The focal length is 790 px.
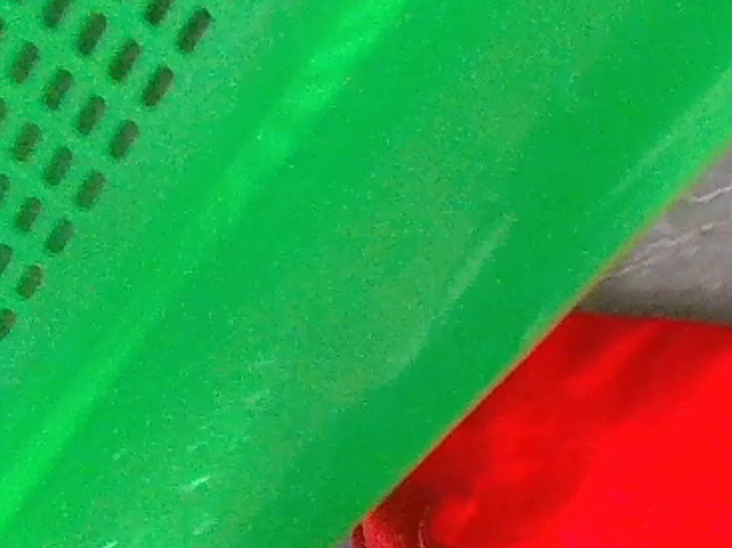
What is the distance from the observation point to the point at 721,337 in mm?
141

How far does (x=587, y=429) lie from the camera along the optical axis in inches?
5.64

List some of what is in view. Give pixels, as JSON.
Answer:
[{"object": "green basket", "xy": [124, 146]}]

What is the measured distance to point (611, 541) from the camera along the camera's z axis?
0.498 feet

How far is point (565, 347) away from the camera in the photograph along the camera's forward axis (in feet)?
0.487

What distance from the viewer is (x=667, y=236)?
0.140 metres

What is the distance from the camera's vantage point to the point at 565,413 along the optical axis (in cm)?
14.5

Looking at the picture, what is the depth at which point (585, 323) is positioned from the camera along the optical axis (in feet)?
0.483
